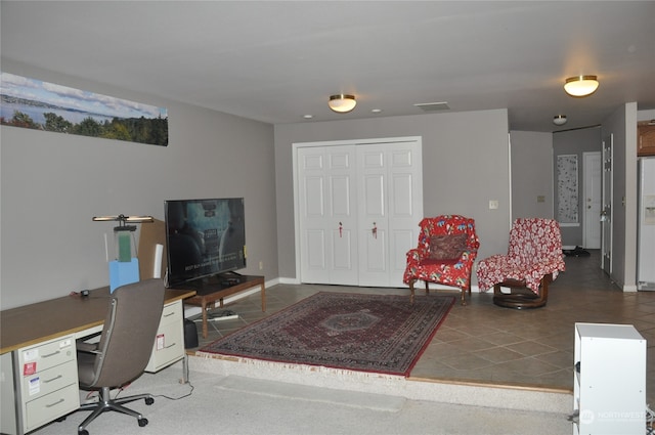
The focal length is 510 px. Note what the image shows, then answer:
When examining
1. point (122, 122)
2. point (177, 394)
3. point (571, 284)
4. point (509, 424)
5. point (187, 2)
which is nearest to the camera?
point (187, 2)

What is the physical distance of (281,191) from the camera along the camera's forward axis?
24.2 ft

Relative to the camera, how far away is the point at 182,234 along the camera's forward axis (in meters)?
4.71

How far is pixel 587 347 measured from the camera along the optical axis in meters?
2.50

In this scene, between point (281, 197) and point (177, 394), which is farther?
point (281, 197)

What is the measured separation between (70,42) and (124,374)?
2123mm

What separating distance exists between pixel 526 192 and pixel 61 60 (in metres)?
8.26

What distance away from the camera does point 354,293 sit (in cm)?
658

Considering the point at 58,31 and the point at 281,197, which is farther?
the point at 281,197

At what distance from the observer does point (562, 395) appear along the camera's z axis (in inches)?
128

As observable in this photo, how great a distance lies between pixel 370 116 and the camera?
6.62 metres

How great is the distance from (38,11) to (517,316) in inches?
187

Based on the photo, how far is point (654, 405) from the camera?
10.0 ft

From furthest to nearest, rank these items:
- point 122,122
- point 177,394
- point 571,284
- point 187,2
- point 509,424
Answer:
point 571,284 → point 122,122 → point 177,394 → point 509,424 → point 187,2

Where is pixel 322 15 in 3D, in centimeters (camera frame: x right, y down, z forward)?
(-3, -114, 287)

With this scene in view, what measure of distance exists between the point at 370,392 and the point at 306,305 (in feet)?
7.37

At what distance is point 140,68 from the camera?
3.90 m

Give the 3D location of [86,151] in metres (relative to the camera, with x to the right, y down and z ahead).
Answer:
(-2.02, -0.55, 4.23)

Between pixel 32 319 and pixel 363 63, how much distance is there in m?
2.92

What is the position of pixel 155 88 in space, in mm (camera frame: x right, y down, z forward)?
(-1576, -1179, 4625)

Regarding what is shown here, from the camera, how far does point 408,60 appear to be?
3.88m

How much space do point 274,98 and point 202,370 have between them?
9.04ft
